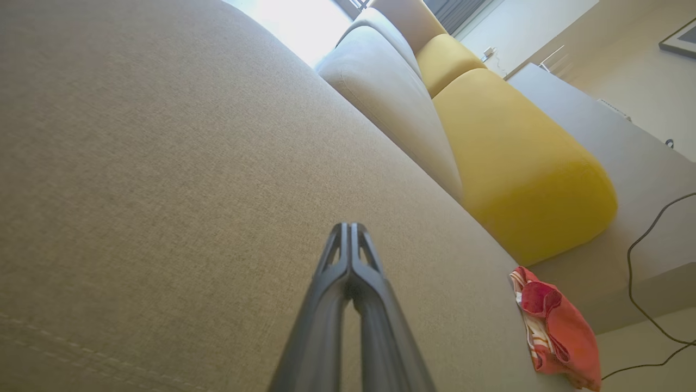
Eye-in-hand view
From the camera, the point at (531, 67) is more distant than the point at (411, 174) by 116.2 centimeters.
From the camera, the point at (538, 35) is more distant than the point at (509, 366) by 137.4 centimeters.
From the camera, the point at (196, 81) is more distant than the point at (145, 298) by 9.2 centimeters.
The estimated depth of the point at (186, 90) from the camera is 22.0 centimeters.
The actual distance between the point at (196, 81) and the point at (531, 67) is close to 203.5 centimeters.
